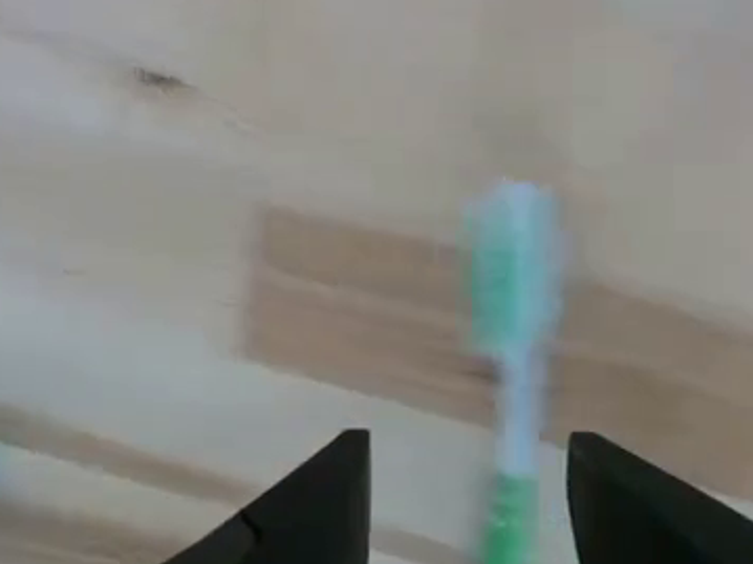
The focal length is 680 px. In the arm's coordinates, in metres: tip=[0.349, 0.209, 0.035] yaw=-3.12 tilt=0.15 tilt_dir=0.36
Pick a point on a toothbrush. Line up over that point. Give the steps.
Toothbrush: pixel (514, 227)
Spot straight below the gripper: (483, 343)
Gap right in the picture ~ 0.006 m
Gap up in the picture ~ 0.026 m
Picture right, in the arm's axes = (cos(yaw), sin(yaw)) = (cos(-3.12), sin(-3.12)) = (-1.000, -0.022)
Picture up, in the arm's axes = (-sin(yaw), cos(yaw)) = (0.022, -1.000)
Move = gap right * picture right + gap up * picture up = 0.006 * (-1.000, -0.022) + 0.026 * (0.022, -1.000) = (-0.005, -0.026) m
Target = tip + move = (0.349, 0.209) + (-0.005, -0.026) = (0.344, 0.183) m
Length of the move = sqrt((-0.005)**2 + (-0.026)**2) = 0.026 m
Already lined up (within 0.02 m)? 0.026 >= 0.02, so no
